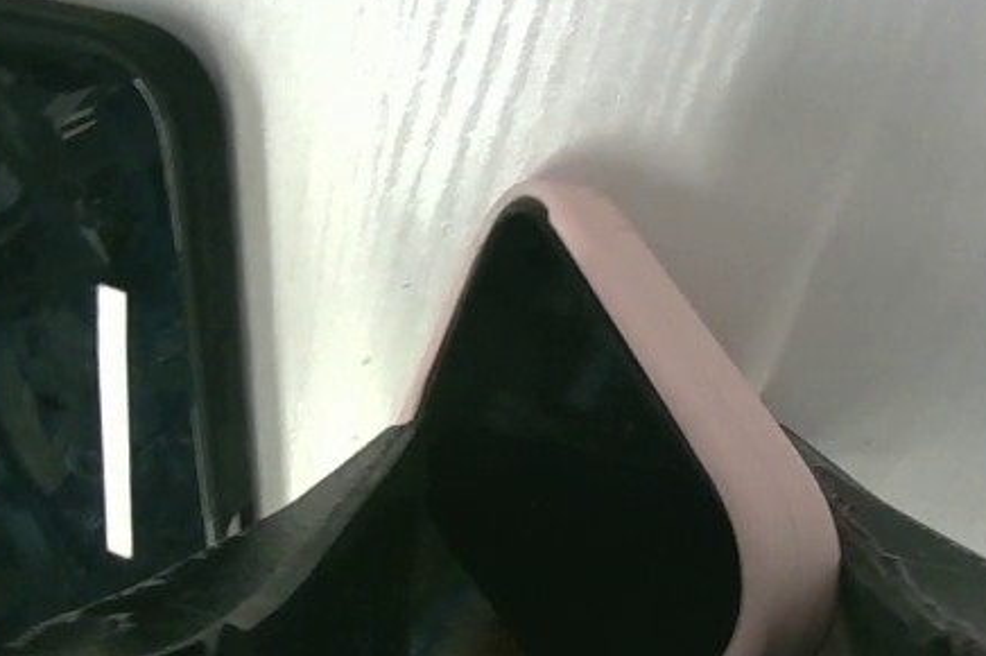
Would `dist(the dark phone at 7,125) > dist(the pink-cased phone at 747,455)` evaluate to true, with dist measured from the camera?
Yes

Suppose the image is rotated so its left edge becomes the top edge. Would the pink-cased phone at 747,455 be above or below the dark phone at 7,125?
Below

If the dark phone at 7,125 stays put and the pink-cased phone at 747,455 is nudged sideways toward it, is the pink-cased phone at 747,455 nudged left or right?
Left

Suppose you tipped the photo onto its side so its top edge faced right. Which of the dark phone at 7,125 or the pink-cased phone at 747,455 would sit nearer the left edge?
The pink-cased phone

